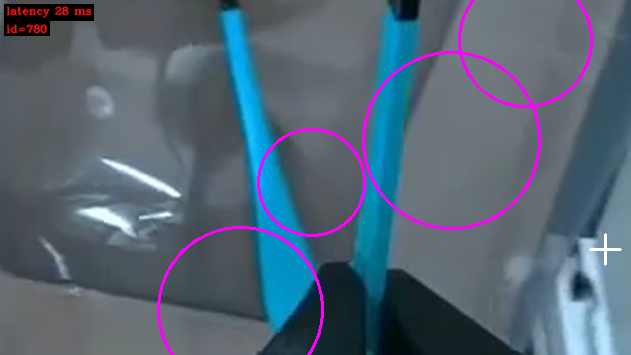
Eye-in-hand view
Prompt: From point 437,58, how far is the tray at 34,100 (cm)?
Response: 12.0

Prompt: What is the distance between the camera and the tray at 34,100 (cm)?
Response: 19.8

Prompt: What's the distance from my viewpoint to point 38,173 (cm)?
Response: 20.6

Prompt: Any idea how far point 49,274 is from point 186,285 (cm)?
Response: 4.3

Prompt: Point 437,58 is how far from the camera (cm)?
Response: 22.1

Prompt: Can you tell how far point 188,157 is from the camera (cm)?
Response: 21.5

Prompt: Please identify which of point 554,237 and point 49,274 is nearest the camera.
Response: point 49,274

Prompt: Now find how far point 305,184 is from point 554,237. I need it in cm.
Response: 9.7

